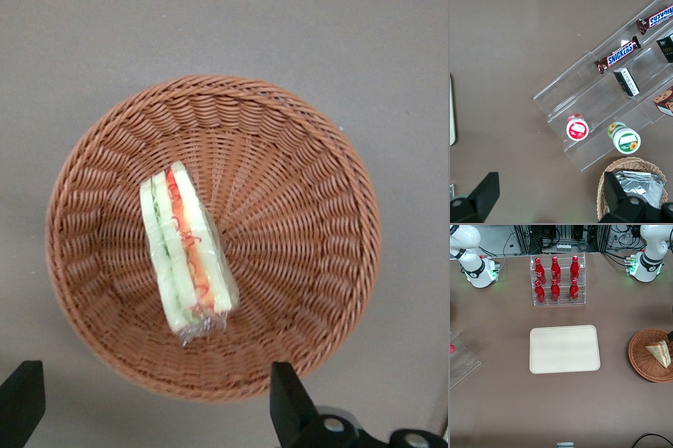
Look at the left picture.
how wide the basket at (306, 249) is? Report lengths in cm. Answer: 28.9
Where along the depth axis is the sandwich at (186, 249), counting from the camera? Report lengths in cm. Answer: 29.5
